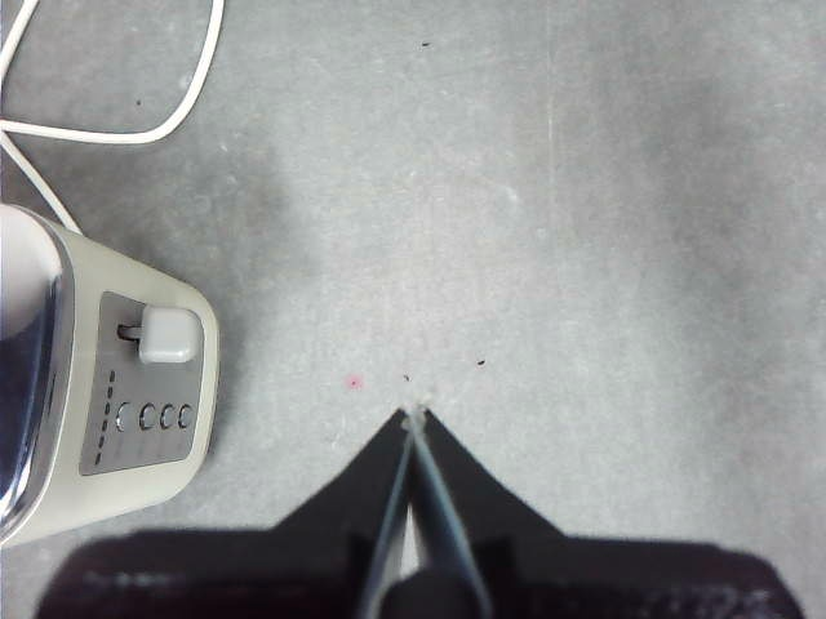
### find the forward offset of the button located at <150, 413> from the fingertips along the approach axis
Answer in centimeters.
14.4 centimeters

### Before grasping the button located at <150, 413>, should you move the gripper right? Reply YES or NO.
NO

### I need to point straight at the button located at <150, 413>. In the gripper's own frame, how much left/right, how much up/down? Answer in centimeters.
left 13.9 centimeters, down 8.6 centimeters

